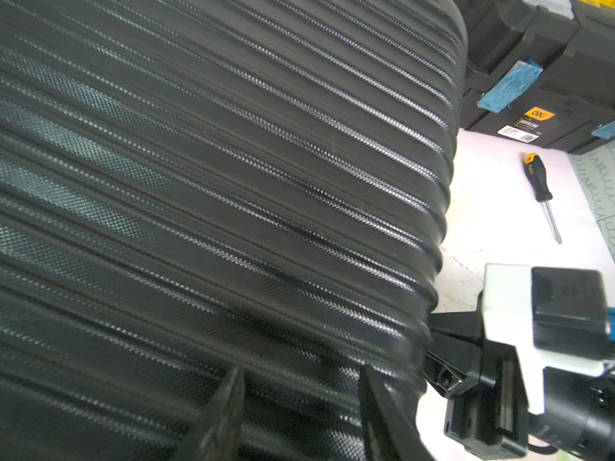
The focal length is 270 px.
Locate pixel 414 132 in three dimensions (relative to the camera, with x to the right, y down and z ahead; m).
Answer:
(0.059, -0.051, 0.150)

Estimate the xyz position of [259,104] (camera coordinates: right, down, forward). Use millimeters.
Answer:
(-23, -57, 130)

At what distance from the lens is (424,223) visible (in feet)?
0.454

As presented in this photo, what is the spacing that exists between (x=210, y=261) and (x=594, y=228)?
682 mm

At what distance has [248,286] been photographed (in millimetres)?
109

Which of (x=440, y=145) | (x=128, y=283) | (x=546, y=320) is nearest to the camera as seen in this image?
(x=128, y=283)

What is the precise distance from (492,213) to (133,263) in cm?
50.3

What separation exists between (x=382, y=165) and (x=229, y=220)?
3.16 inches

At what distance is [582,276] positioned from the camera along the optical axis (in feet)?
0.398

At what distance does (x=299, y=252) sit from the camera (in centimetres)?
11.7

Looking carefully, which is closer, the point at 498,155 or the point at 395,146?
the point at 395,146

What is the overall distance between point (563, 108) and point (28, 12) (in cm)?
63.9

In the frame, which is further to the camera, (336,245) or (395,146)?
(395,146)

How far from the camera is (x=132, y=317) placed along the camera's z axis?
3.79 inches

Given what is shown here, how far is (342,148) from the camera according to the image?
0.444ft

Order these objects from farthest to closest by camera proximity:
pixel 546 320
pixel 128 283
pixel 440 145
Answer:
1. pixel 440 145
2. pixel 546 320
3. pixel 128 283

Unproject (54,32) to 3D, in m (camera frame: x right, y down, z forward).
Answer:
(-0.108, -0.079, 0.113)

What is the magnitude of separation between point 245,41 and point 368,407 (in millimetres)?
157

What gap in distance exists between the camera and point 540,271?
130 mm

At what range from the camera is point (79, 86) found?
0.361 feet

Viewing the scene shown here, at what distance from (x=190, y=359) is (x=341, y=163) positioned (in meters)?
0.101

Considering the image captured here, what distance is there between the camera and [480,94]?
1.399 feet
